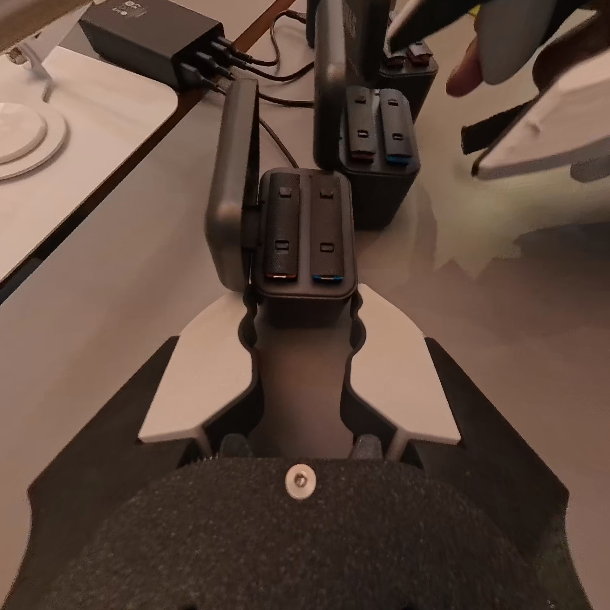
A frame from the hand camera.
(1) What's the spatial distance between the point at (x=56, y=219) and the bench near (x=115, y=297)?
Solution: 0.072 m
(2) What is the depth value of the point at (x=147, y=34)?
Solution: 0.212 m
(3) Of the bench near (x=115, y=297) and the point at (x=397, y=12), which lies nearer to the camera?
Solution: the bench near (x=115, y=297)
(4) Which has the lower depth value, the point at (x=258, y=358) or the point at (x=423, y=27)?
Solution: the point at (x=423, y=27)
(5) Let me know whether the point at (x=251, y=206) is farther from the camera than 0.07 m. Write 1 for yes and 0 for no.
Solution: 1
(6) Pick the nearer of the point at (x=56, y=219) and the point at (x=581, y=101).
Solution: the point at (x=581, y=101)
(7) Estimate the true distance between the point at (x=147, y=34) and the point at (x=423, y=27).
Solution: 0.241 m
